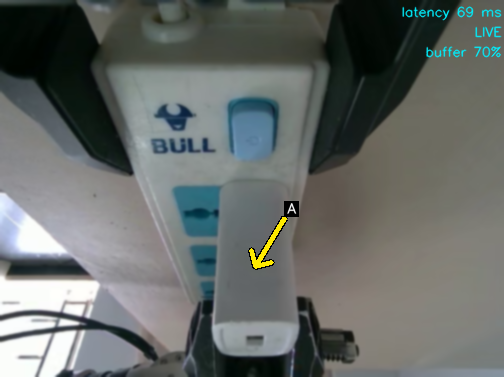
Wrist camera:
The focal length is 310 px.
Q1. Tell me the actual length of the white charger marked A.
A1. 55 millimetres

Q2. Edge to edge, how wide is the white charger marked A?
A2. 21 millimetres

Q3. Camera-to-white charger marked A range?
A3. 84 millimetres

